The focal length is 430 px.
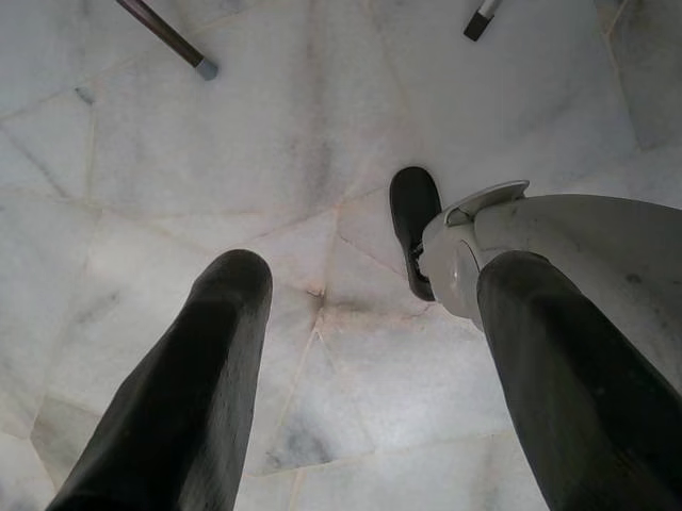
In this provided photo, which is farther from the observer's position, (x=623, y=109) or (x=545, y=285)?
(x=623, y=109)

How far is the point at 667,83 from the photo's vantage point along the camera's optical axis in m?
0.561

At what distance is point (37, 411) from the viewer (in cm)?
67.4

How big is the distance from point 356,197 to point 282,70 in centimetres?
20.1

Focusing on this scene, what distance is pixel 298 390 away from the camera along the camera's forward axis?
25.54 inches

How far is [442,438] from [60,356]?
610 mm

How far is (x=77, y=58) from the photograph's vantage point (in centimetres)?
59.3

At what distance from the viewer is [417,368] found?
633 mm

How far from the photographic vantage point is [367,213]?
0.606 meters

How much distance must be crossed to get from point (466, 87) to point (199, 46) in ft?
1.213

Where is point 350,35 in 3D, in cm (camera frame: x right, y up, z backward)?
(1.2, 30.4, -56.8)

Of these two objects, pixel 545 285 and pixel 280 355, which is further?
pixel 280 355

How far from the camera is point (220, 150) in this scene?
0.603 metres

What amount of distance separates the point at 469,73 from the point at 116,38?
491 mm

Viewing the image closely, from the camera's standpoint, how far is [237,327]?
72 mm

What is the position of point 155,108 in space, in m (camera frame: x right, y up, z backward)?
(-0.265, 0.218, -0.599)

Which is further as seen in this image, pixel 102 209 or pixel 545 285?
pixel 102 209
